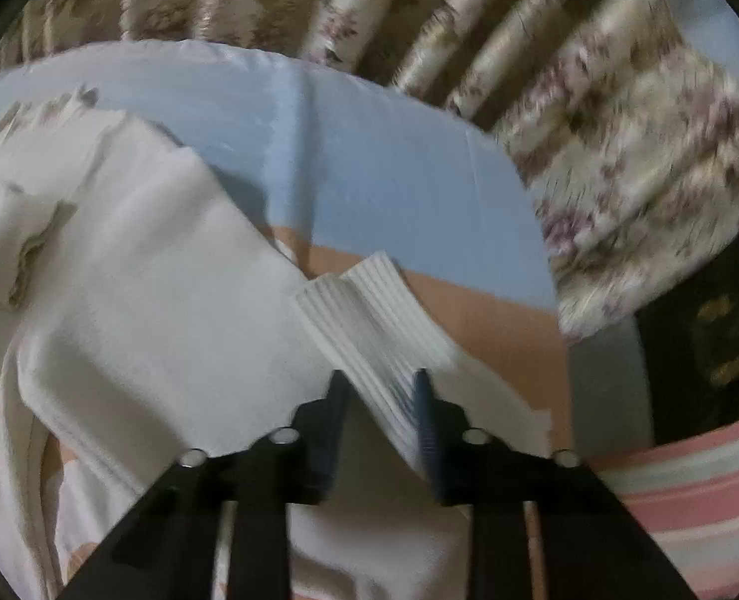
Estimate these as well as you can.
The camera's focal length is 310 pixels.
white ribbed cuff position in the image: (370,309)
the point at (219,443) depth value (centimetres): 9
